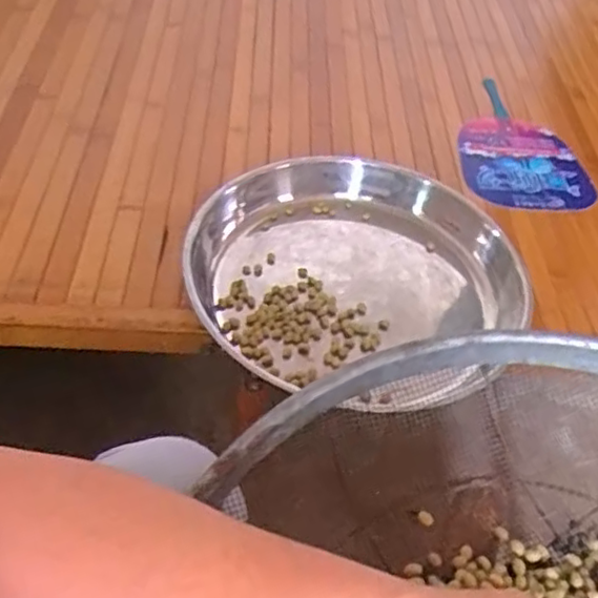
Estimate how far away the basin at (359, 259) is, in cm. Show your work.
Edge pixels: (183, 284), (531, 284)
Actual size ≈ 34.8 cm
Size in pixels = 531 − 183 = 348 px
Focal length ≈ 670 px
Distance from the camera = focal length × actual size ÷ size in pixels = 670 × 34.8 ÷ 348 = 67.0 cm
